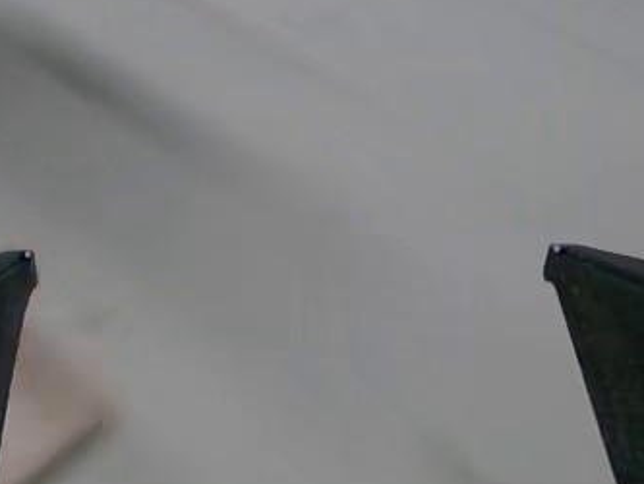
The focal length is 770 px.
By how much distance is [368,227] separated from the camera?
0.244m

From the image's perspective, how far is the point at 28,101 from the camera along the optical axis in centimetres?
25.8

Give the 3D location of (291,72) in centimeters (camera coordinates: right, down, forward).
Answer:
(-1.2, -6.6, 29.6)

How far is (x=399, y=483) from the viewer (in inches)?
7.01

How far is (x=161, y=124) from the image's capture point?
0.857 ft

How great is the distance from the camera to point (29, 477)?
16.9cm

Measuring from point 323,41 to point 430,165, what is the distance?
0.080 m

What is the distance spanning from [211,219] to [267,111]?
0.198 feet

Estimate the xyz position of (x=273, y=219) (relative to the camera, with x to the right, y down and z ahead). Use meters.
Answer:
(-0.015, -0.007, 0.240)

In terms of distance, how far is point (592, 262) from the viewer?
0.098 m

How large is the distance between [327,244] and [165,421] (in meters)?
0.077

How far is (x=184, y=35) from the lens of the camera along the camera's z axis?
302 millimetres

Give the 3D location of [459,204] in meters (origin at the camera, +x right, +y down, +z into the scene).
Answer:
(0.044, -0.013, 0.258)

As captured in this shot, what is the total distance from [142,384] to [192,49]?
0.154 metres

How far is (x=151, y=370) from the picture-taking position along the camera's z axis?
194 mm

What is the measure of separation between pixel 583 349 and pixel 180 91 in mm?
204

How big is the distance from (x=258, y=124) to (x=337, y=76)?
4.6 cm

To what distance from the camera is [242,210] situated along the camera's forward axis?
0.788 ft
